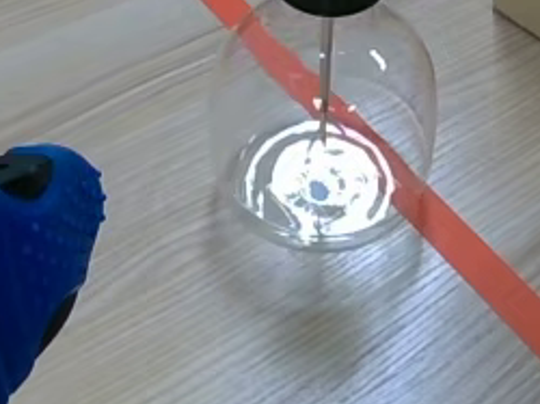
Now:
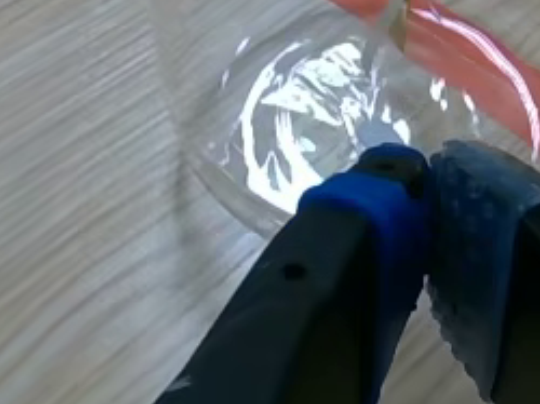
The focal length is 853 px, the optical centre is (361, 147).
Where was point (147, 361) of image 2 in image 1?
[186, 276]
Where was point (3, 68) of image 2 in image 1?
[139, 131]
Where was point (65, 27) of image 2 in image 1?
[172, 113]
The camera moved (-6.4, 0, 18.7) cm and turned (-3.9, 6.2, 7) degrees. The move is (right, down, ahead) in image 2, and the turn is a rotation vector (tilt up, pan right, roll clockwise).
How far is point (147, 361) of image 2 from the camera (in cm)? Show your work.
Same point in image 1: (186, 276)
Lens distortion: small
Corrected for the turn = (186, 276) rotated by (3.9, -6.2, -7) degrees = (103, 246)
Shift in y = 246 - 361 = -115 px
Pixels from centre = 246 - 147 = 99 px
Depth = (focal length · move down - pixels from centre · move ahead) / shift = (853 · 0 - 99 · 18.7) / (-115) = (0 - 1851.3) / (-115) = -1851.3 / (-115) = 16.1 cm
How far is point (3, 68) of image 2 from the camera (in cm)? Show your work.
Same point in image 1: (139, 131)
Lens distortion: small
Corrected for the turn = (139, 131) rotated by (3.9, -6.2, -7) degrees = (33, 105)
Shift in y = 105 - 68 = 37 px
Pixels from centre = 105 - 147 = -42 px
Depth = (focal length · move down - pixels from centre · move ahead) / shift = (853 · 0 - (-42) · 18.7) / 37 = (0 - (-785.4)) / 37 = 785.4 / 37 = 21.2 cm
